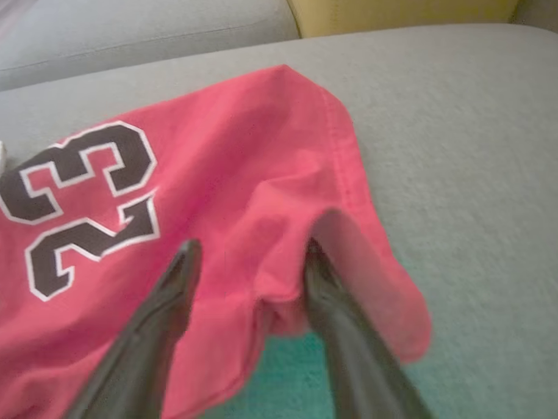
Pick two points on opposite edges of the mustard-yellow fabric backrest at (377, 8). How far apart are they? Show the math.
Real span ~ 33.6 cm
Endpoints: (291, 8), (514, 8)
Span in pixels = 514 - 291 = 223 px
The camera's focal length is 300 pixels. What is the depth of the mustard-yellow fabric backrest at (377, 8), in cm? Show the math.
Distance from the camera = focal length * real span / span in pixels = 300 * 33.6 / 223 = 45.2 cm
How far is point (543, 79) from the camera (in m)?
0.25
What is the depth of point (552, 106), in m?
0.22
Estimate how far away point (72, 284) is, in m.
0.15
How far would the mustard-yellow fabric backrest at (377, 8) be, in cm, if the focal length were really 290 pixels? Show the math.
Distance from the camera = focal length * real span / span in pixels = 290 * 33.6 / 223 = 43.7 cm
